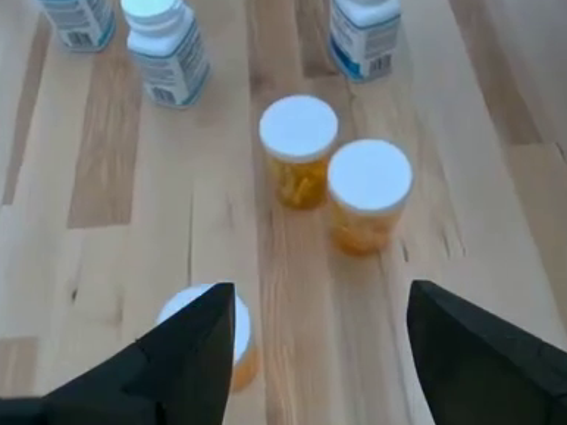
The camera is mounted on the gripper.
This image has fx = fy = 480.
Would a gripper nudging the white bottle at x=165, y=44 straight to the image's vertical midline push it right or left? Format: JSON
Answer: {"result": "right"}
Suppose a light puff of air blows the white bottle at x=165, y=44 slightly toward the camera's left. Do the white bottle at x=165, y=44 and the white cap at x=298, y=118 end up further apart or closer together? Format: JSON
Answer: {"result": "further apart"}
